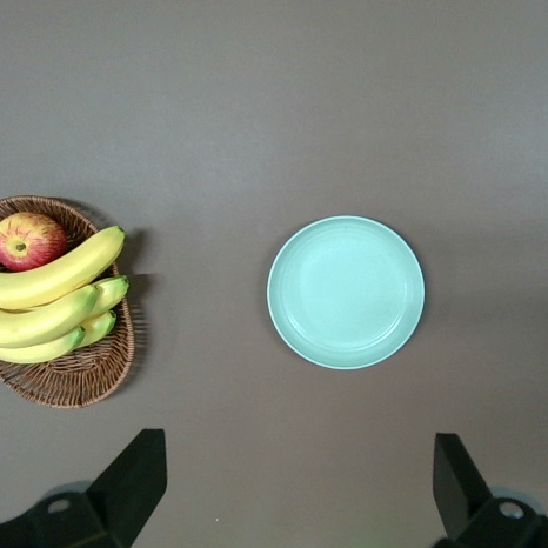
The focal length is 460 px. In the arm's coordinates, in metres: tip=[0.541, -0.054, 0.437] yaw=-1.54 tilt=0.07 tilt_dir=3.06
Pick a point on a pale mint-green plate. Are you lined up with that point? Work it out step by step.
Pale mint-green plate: pixel (345, 279)
Spot straight below the gripper: (324, 282)
Error right in the image ≈ 0.027 m
Error up in the image ≈ 0.004 m
Image right, in the arm's axes = (cos(yaw), sin(yaw)) = (cos(-1.54), sin(-1.54)) = (0.031, -1.000)
Image up, in the arm's axes = (-sin(yaw), cos(yaw)) = (1.000, 0.031)
Move = error right · image right + error up · image up = 0.027 · (0.031, -1.000) + 0.004 · (1.000, 0.031) = (0.005, -0.027) m
New position = tip + move = (0.541, -0.054) + (0.005, -0.027) = (0.546, -0.081) m
Length of the move = √(0.005² + (-0.027)²) = 0.027 m
Lined up (within 0.02 m)? 0.027 ≥ 0.02, so no
